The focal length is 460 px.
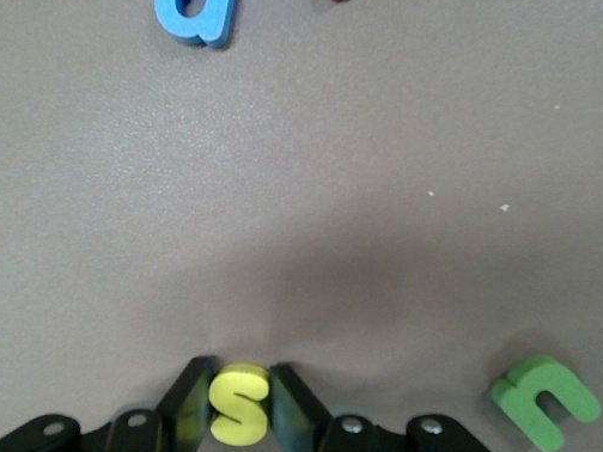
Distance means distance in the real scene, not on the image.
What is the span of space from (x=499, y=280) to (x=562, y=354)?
0.102 ft

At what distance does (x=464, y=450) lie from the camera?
10.1 centimetres

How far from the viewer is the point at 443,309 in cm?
15.3

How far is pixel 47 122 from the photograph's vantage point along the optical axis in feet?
0.506

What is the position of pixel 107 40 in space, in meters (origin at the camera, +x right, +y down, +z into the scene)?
(-0.066, -0.063, 0.152)

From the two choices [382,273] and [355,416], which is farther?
[382,273]

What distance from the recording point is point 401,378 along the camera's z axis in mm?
155

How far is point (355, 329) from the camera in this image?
154 millimetres

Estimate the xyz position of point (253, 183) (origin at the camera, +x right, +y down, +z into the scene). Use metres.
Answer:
(-0.016, -0.014, 0.153)

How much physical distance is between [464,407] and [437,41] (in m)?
0.119

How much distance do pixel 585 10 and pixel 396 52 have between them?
59 mm

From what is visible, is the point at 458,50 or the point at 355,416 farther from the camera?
the point at 458,50

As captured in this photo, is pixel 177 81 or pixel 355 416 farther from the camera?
pixel 177 81

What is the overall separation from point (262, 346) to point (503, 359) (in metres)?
0.078

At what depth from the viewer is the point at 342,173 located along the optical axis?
0.498ft

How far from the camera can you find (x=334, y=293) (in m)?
0.154

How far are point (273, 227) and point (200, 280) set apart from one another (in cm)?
3.1

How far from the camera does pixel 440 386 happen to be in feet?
0.506

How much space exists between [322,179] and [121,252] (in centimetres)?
7.3

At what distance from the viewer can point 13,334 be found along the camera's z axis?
6.23 inches

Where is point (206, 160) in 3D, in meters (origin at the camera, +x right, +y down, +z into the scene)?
(-0.032, -0.022, 0.153)
